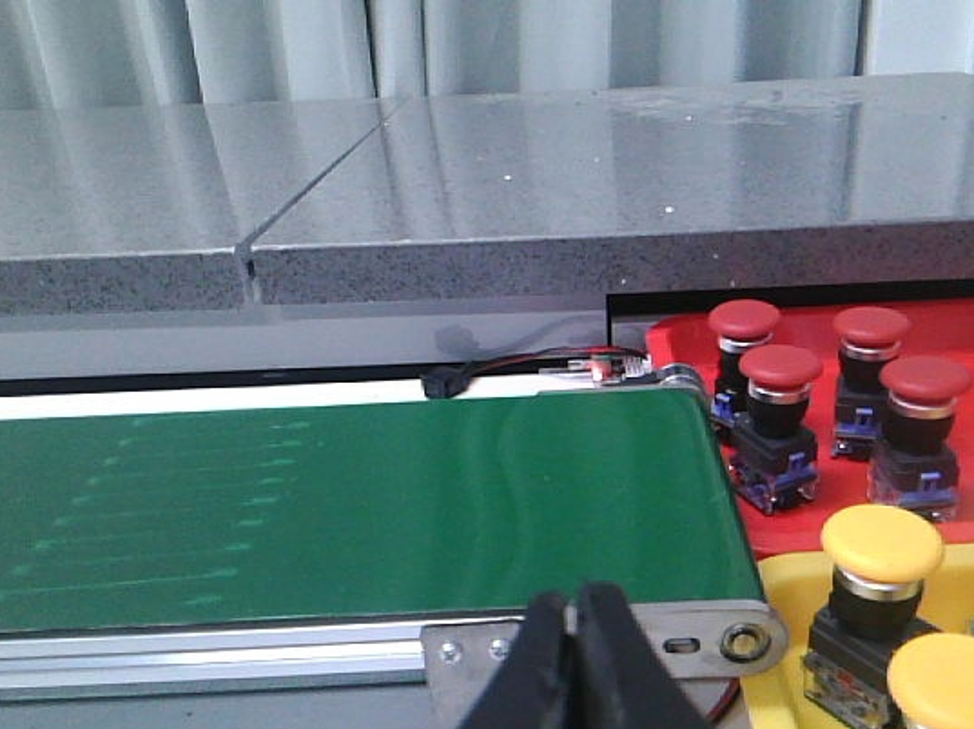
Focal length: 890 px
Is the breadth of the red cap at x=777, y=367 smaller than 2 cm?
[1] Yes [2] No
[2]
Measure how far the red button at x=740, y=318 and the red cap at x=777, y=367 are from each other.
[1] 5.9 cm [2] 9.6 cm
[1]
Estimate the distance between the camera and the red button at x=740, y=318.
[1] 46.6 cm [2] 23.2 cm
[1]
